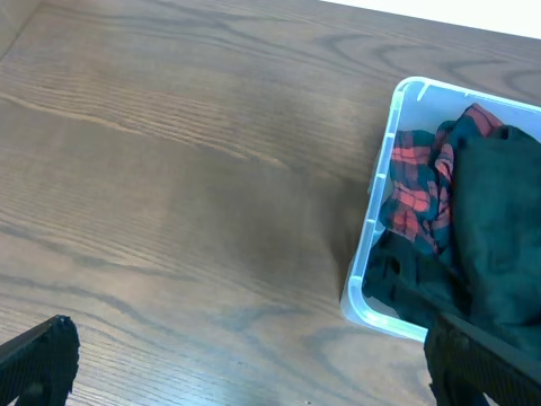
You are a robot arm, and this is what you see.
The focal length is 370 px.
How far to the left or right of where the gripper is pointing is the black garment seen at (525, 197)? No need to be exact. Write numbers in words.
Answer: right: twenty-five centimetres
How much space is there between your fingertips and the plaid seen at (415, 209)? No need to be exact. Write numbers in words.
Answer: thirty centimetres
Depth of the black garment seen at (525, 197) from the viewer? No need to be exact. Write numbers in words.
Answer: thirty-three centimetres
